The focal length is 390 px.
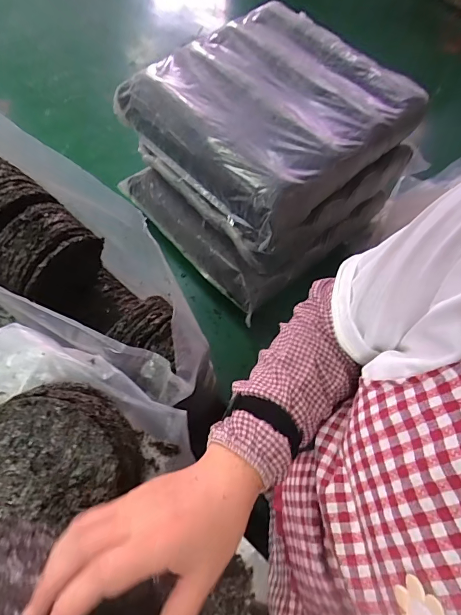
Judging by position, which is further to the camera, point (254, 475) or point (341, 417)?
point (341, 417)

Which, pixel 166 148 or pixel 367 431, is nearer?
pixel 367 431

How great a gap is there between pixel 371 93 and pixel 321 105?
0.757 ft

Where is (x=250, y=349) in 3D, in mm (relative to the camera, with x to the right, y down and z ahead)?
(74, 160, 1485)

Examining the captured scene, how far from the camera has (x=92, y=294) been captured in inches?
34.29

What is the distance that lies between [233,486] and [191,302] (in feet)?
4.14

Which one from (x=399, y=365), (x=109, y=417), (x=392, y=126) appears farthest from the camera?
(x=392, y=126)

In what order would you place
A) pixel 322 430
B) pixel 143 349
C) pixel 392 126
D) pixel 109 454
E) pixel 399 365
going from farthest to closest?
pixel 392 126 → pixel 143 349 → pixel 109 454 → pixel 322 430 → pixel 399 365

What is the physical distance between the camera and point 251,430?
32.3 cm

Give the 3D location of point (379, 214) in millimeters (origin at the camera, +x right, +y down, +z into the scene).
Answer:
(634, -395, 1685)

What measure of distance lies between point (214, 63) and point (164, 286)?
88.1cm

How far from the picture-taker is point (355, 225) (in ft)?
4.95

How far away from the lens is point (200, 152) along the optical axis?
116.5 cm

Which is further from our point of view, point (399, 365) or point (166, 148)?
point (166, 148)

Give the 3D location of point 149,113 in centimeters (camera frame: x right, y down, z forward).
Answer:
(-25.0, -59.6, 120.2)

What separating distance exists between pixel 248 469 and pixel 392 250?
0.21m

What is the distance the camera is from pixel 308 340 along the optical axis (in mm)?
388

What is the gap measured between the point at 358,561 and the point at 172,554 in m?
0.13

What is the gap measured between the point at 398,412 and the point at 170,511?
17.0cm

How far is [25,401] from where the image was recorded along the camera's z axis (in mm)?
449

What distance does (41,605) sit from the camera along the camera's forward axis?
0.24m

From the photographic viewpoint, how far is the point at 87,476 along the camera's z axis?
428 millimetres

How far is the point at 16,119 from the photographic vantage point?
1739mm
